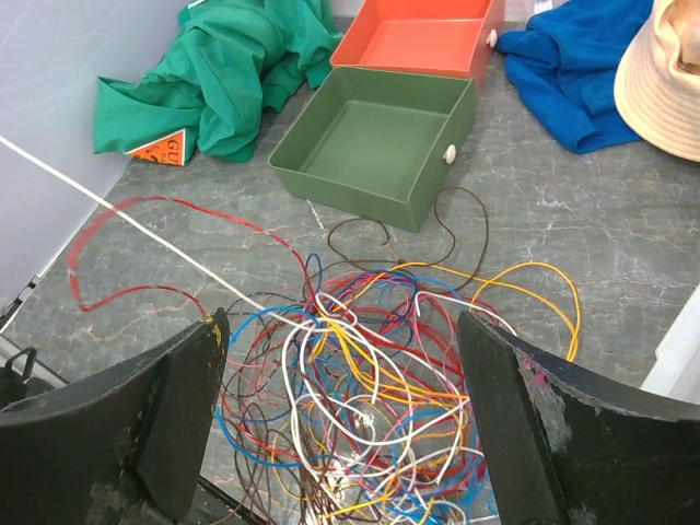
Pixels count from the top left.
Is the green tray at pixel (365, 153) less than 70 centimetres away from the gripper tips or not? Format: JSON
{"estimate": true}

